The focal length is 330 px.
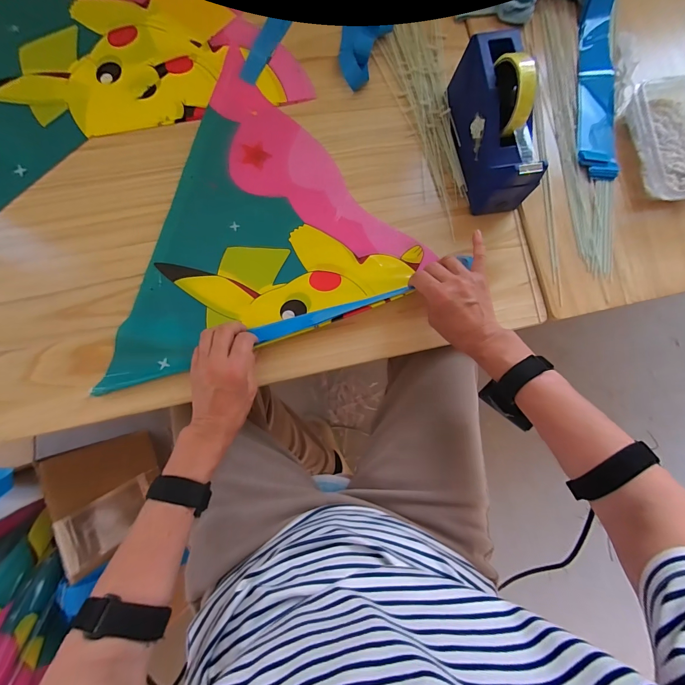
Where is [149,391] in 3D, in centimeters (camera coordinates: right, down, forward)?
(-26.8, 6.9, 46.0)

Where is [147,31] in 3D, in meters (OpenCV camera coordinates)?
(-0.291, -0.463, 0.493)

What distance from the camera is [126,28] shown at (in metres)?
0.49

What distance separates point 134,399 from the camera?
17.82 inches

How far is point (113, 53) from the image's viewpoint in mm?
485

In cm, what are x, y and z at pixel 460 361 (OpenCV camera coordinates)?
(17.1, 2.8, 48.3)

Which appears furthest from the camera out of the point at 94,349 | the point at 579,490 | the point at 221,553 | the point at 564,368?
the point at 564,368

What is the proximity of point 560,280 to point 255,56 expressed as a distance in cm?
56.1

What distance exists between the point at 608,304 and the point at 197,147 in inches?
25.11

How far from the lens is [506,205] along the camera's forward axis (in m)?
0.48

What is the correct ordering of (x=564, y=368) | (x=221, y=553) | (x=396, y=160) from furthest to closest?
1. (x=564, y=368)
2. (x=396, y=160)
3. (x=221, y=553)

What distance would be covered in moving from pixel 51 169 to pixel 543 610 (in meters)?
1.45

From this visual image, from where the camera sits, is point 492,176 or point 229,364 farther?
point 492,176

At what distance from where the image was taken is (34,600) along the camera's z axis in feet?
1.87

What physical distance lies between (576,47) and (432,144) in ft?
0.93

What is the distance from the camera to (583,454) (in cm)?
30.9

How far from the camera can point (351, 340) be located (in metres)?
0.49

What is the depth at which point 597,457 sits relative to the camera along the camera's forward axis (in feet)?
0.98

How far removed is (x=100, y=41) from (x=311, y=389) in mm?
794

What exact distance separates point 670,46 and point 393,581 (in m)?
0.87

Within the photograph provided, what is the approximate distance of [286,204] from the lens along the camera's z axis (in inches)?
19.04

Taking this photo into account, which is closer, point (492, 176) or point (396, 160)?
point (492, 176)

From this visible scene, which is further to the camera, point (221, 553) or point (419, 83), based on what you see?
point (419, 83)
